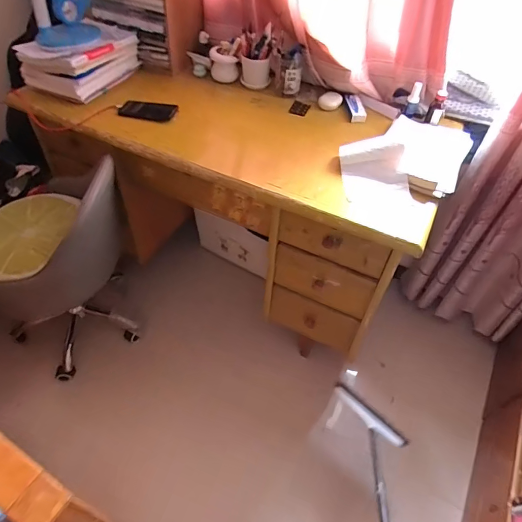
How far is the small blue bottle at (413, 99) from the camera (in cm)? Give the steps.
Opposite edges: (417, 81), (409, 117)
Real size ≈ 11.4 cm
Apparent size = √((417 − 409)² + (117 − 81)²) = 37 px
Focal length ≈ 400 px
Distance from the camera = focal length × real size ÷ apparent size = 400 × 11.4 ÷ 37 = 123.2 cm
